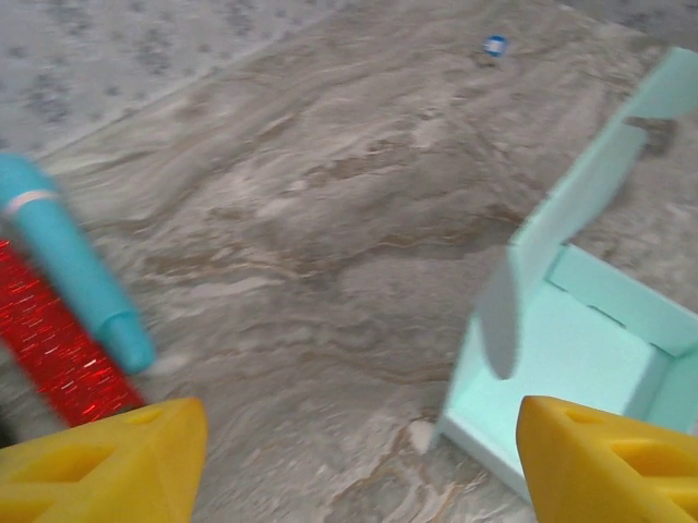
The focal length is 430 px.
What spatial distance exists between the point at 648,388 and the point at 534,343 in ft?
0.247

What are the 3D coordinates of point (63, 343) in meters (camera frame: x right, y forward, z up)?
(-0.181, 0.264, -0.051)

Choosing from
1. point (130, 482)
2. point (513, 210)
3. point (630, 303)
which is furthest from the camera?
point (513, 210)

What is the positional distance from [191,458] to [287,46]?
1.759 ft

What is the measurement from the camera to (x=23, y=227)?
0.318 meters

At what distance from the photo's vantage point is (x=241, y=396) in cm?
28.0

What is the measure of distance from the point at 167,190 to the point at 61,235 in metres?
0.098

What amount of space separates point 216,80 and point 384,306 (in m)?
0.342

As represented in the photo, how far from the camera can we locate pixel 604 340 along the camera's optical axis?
301 millimetres

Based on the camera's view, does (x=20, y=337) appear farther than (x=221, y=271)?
No

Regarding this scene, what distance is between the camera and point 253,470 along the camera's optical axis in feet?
0.837

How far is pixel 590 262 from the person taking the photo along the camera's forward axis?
29.3cm

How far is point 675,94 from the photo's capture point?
0.195 metres

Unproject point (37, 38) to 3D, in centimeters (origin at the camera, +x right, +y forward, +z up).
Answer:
(-27.7, 37.1, 19.6)

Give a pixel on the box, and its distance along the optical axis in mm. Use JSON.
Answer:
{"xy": [589, 349], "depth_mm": 297}

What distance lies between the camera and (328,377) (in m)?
0.288

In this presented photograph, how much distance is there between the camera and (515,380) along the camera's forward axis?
0.932ft

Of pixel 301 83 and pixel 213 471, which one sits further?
pixel 301 83
